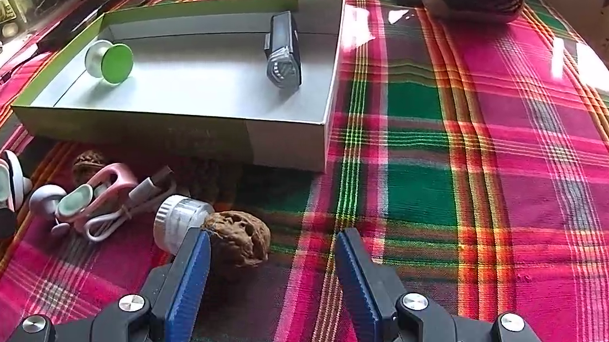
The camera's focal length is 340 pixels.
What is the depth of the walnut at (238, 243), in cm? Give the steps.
Real size ≈ 2.4 cm
Edge pixels: (232, 210), (244, 267)
Size in pixels = √((244 - 232)² + (267 - 210)²) = 58 px
Depth = focal length × real size / size in pixels = 340 × 2.4 / 58 = 14.1 cm
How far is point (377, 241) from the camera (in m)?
0.148
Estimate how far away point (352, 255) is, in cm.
9.9
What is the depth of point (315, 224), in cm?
15.9
